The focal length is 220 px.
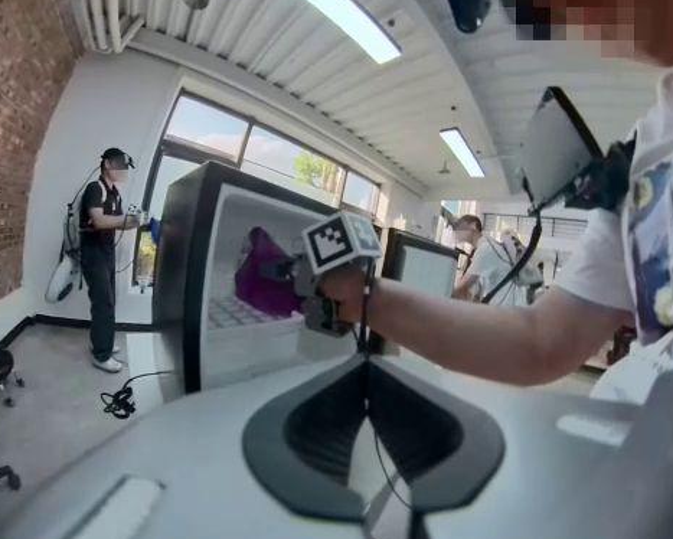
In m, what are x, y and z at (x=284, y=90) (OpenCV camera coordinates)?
(-0.646, -2.016, 2.002)

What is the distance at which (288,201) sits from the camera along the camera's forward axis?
28.1 centimetres

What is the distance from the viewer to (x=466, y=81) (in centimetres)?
112.6

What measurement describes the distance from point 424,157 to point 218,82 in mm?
2959

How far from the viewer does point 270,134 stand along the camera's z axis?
2467mm

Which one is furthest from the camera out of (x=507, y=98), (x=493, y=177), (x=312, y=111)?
(x=493, y=177)

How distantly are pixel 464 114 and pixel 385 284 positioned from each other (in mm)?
2536

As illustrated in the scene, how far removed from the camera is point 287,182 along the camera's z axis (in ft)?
9.20

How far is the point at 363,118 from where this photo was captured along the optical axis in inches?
92.13

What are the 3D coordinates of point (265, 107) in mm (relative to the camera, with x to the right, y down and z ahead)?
(-851, -1816, 2064)

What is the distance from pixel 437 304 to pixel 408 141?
3.15 m

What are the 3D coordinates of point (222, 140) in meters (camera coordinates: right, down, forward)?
(-1.332, -1.432, 2.119)

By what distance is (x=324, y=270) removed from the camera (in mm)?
266

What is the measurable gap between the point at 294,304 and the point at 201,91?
2.75 m

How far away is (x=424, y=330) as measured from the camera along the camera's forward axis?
245 mm

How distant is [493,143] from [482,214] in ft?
6.97

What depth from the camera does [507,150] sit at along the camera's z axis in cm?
201.3

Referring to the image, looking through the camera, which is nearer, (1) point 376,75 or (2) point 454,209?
(1) point 376,75

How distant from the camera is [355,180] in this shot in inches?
139.19

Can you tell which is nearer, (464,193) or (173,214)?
(173,214)

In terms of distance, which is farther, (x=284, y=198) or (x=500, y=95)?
(x=500, y=95)

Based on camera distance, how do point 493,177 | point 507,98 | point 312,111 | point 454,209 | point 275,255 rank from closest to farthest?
point 275,255, point 507,98, point 312,111, point 493,177, point 454,209
